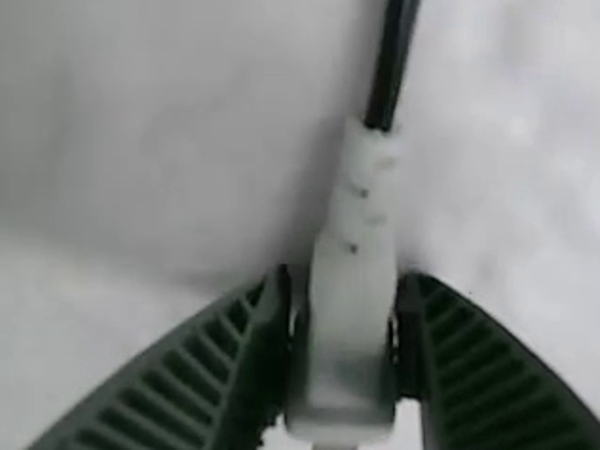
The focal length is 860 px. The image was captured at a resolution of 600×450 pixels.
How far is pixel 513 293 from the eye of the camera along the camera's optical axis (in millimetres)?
137

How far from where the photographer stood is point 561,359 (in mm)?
146

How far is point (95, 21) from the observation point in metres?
0.110

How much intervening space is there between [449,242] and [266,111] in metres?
0.035

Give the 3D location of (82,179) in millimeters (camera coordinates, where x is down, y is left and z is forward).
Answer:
(-7, 32, 126)

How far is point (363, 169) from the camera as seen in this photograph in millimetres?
117

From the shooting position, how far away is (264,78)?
114 millimetres

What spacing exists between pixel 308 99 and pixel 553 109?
0.033m

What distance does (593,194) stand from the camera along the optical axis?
12.2 centimetres

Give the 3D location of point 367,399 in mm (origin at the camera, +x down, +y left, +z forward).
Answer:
(24, -9, 122)

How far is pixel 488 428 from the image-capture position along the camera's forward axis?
3.80 inches

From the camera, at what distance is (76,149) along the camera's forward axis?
0.123m

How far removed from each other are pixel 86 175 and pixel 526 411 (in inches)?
2.70

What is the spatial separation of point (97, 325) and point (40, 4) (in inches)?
2.21

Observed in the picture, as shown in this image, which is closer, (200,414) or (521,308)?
(200,414)

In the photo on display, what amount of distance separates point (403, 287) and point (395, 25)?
4.1cm

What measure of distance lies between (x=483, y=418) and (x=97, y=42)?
67 mm

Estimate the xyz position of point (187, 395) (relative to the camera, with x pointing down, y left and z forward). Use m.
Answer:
(0.019, 0.013, 0.101)

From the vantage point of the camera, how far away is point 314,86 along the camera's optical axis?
0.114 metres
